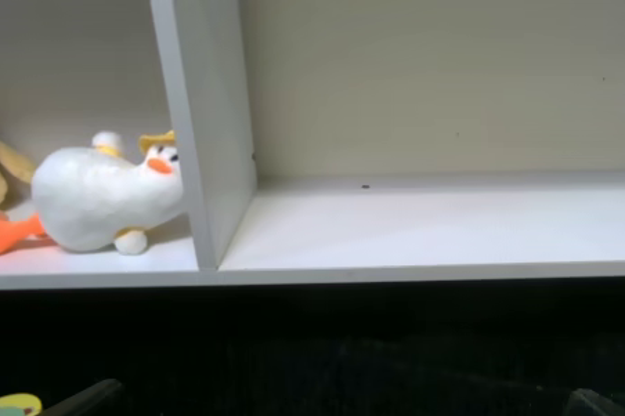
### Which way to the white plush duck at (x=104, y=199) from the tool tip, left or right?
left

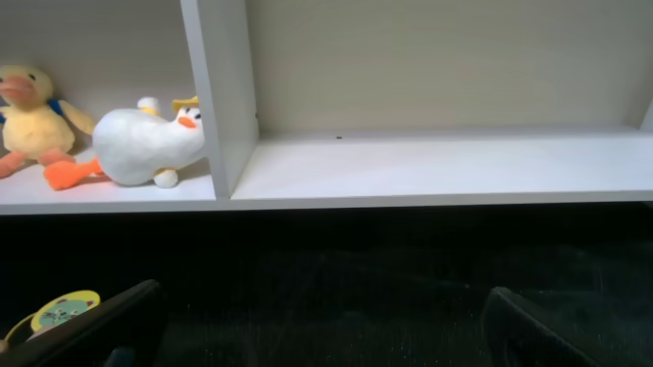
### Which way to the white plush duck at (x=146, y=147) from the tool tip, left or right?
left

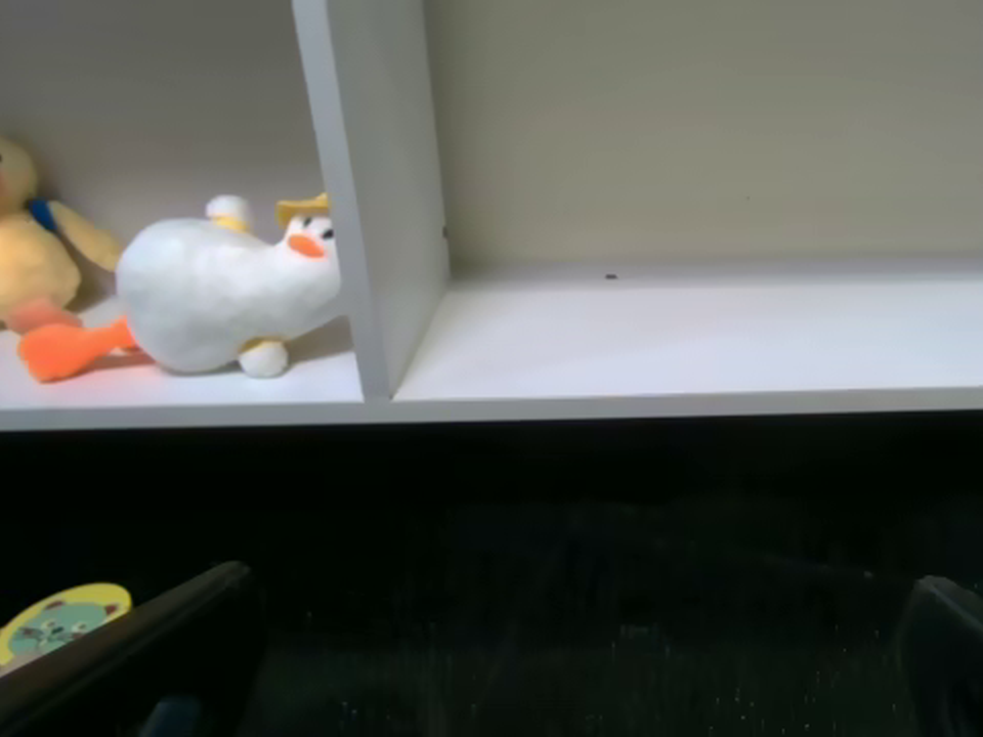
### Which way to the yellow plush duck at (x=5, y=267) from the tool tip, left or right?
left

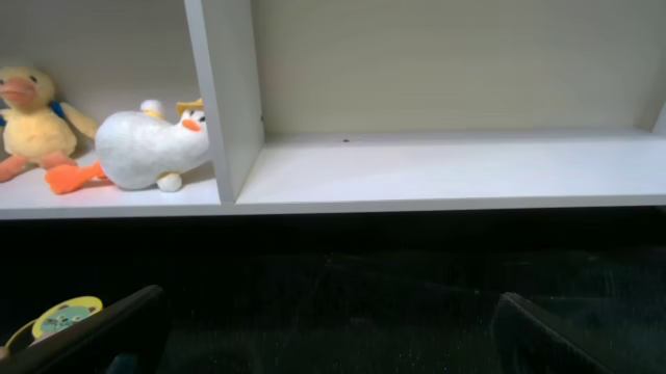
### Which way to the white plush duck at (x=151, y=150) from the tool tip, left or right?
left

